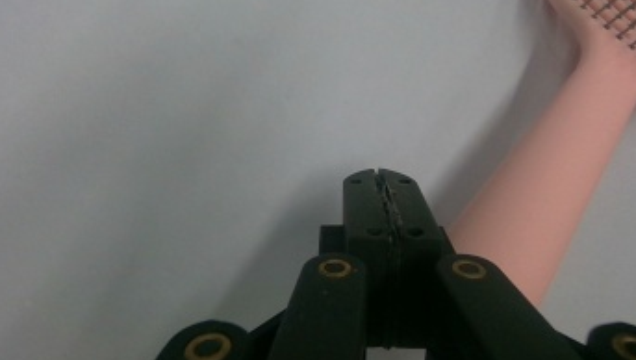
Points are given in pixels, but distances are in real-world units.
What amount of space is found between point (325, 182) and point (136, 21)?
80 mm

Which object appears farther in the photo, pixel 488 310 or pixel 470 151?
pixel 470 151

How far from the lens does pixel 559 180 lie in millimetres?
96

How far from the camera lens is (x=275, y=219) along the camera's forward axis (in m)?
0.118

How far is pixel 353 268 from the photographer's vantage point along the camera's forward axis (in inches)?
2.84

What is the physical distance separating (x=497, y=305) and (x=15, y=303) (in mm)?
117

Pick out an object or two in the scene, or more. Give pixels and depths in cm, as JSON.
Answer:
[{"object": "pink handle", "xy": [544, 221], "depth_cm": 9.3}]

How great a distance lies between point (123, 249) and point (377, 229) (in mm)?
74

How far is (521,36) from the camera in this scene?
5.60 inches

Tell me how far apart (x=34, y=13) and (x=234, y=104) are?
2.70 inches

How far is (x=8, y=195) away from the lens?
0.377 feet

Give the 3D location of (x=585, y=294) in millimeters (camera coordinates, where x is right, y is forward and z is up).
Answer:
(82, 119, -35)

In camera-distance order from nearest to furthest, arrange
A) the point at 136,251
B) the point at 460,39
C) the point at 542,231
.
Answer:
the point at 542,231 < the point at 136,251 < the point at 460,39

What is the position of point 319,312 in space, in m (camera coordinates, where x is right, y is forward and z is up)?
(0.000, 0.061, -0.020)

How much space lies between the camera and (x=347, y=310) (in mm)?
61

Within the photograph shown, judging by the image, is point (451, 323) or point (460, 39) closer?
point (451, 323)

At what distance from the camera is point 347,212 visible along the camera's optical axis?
0.282ft

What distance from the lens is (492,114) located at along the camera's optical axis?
0.133 meters
